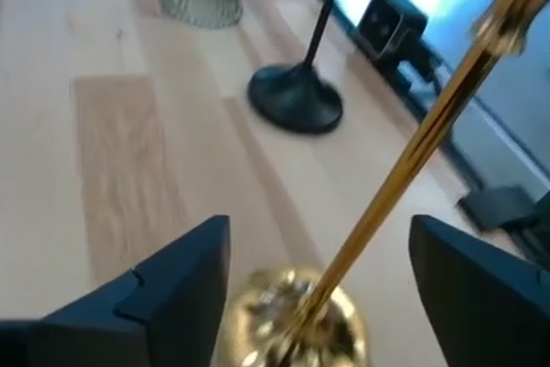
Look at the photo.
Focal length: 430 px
How far laterally do the gripper fingers have to travel to be aligned with the tall black holder @ (294, 98) in cm? Number only. Use signs: + is right.
Answer:
-0.4
Determine whether the gold holder @ (294, 333) is within 5.3 centimeters of the end-effector fingertips.
Answer:
no
How far does the TCP still need to travel forward to reach the level of the tall black holder @ (294, 98) in cm? Number only.
Answer:
19.3
